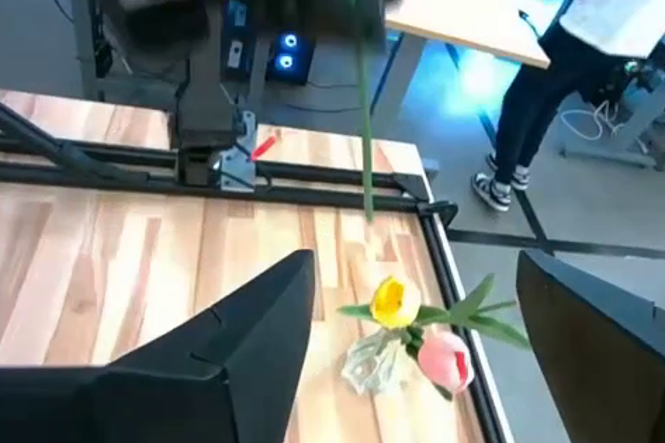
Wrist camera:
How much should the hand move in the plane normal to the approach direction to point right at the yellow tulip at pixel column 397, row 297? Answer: 2 millimetres left / 113 millimetres down.
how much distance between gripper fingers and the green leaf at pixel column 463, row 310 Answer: Approximately 318 millimetres.
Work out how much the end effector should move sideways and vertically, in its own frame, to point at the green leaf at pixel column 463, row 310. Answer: 60 millimetres right / 185 millimetres down.
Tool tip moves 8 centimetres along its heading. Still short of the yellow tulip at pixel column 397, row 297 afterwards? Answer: Yes.
